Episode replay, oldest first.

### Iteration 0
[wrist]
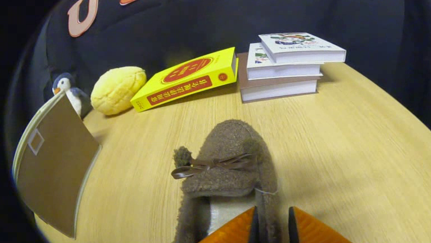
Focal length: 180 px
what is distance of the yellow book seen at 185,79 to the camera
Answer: 15.2 in
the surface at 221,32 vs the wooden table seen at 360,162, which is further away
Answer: the surface at 221,32
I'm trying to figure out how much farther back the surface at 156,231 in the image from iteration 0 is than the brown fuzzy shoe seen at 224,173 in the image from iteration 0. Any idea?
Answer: 1.1 in
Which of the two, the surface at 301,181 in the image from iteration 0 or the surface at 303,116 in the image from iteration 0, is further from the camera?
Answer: the surface at 303,116 in the image from iteration 0

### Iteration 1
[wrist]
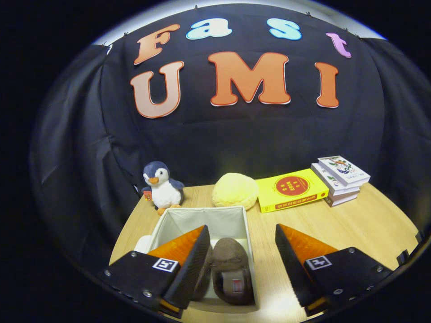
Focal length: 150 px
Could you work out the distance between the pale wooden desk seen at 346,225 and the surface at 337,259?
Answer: 17.5 in
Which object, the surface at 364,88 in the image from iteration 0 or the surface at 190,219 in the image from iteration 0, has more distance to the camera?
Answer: the surface at 364,88 in the image from iteration 0
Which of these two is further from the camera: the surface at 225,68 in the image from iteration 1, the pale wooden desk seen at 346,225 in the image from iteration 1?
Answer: the surface at 225,68 in the image from iteration 1
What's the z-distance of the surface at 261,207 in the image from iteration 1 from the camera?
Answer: 17.3 in
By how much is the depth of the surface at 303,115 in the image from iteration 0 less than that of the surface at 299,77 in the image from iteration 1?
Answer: 8.5 in
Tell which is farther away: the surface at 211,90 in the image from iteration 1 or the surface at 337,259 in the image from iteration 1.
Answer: the surface at 211,90 in the image from iteration 1
